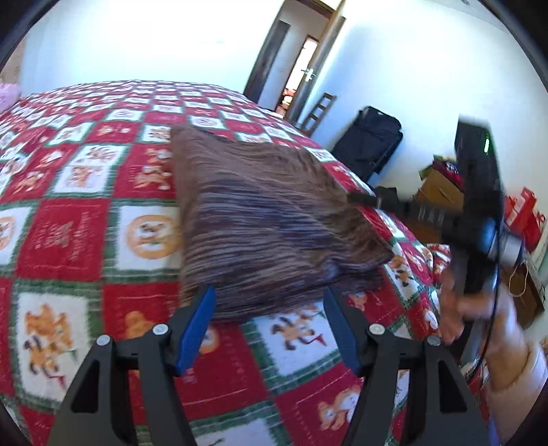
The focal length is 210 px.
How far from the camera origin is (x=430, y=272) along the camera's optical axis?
0.288m

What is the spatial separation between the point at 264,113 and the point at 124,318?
757 millimetres

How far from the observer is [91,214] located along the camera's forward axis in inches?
5.73

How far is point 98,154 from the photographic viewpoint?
0.685ft

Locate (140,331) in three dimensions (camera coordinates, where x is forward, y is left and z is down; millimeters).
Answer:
(104, 80, 62)

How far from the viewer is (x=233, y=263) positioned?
13.1 cm

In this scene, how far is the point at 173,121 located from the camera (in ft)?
1.222

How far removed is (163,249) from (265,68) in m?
4.110

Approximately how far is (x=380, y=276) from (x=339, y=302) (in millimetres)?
171

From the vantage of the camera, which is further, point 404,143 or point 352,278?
point 404,143

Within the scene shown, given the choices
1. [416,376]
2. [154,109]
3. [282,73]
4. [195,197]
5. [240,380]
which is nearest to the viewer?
[416,376]

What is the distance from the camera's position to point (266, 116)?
2.143 ft

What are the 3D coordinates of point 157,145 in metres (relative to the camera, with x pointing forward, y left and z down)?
(0.271, 0.169, -0.135)

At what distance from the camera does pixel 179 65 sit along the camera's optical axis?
138.2 centimetres

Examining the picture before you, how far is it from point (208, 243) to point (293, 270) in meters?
0.064

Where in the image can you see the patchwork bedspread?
(68, 234)

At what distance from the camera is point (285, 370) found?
123 mm

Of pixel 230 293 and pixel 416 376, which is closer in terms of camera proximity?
pixel 416 376
